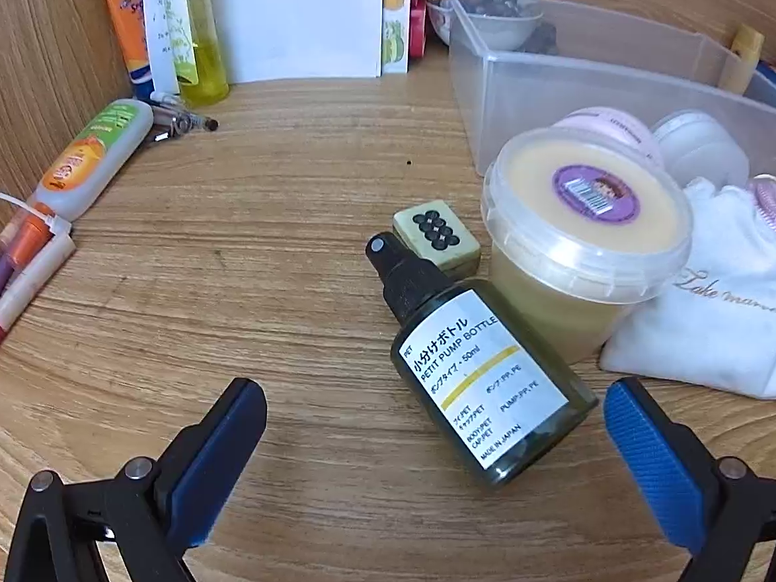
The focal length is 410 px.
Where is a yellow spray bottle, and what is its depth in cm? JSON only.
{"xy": [195, 3], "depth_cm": 21.1}
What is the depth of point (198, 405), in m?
0.122
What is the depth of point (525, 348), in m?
0.102
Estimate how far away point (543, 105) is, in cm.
17.9
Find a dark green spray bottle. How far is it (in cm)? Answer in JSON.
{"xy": [486, 376], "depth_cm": 9.9}
